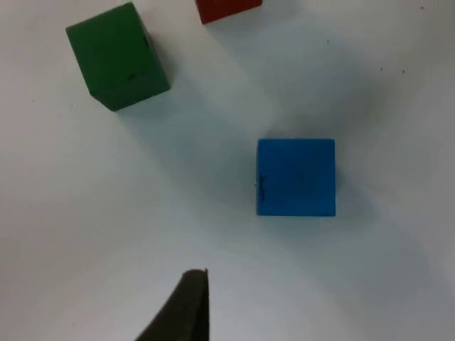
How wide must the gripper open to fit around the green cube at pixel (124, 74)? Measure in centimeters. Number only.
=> 5.0
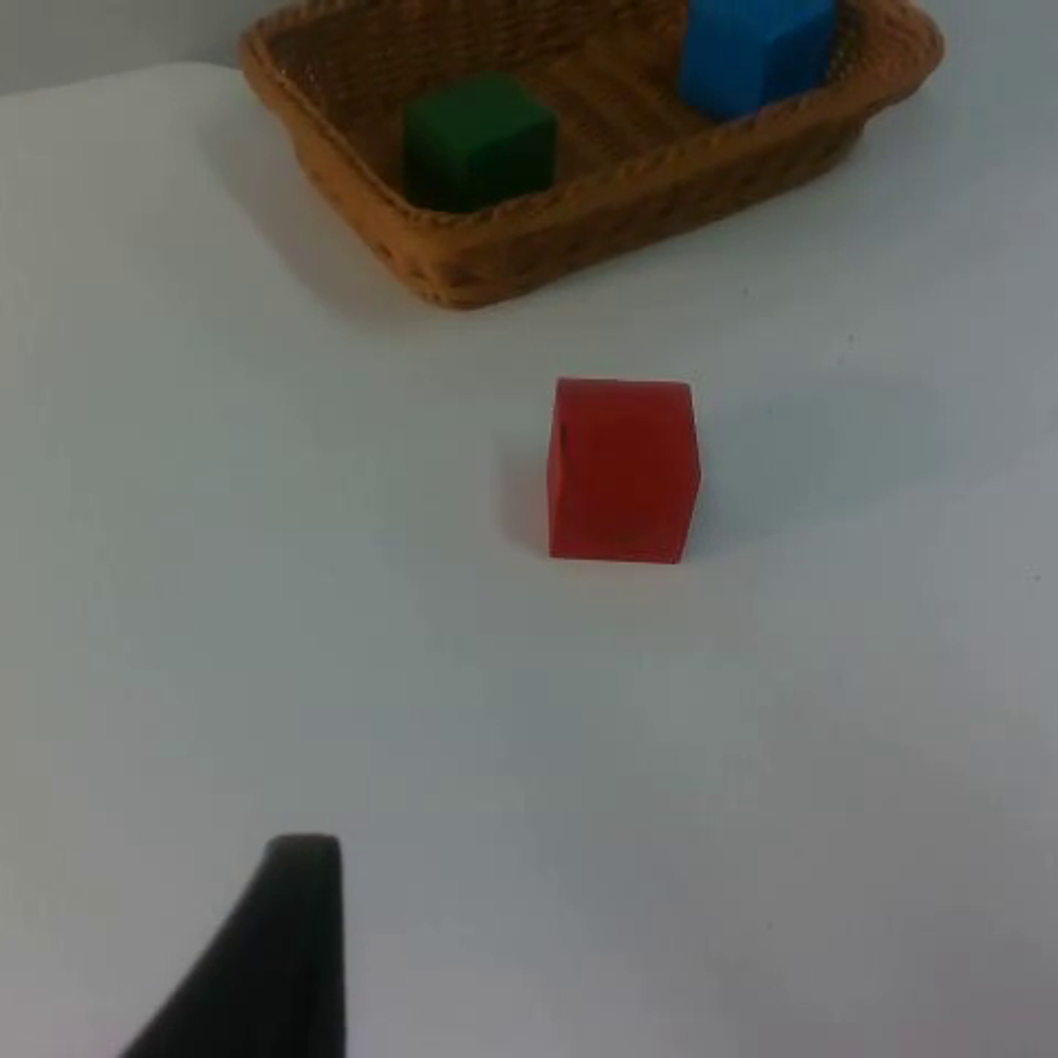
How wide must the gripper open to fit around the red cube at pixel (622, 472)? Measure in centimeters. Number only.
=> 5.2
